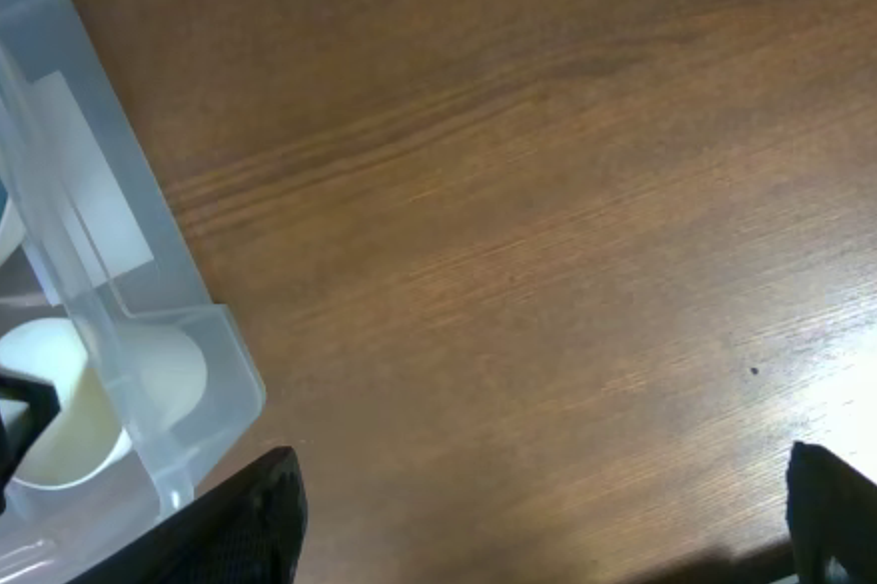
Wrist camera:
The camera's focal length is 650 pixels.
right shift needed to reach the container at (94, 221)? Yes or no?
no
If the end effector travels 20 cm straight along where it's pointed, does it stop short of the container? Yes or no?
yes
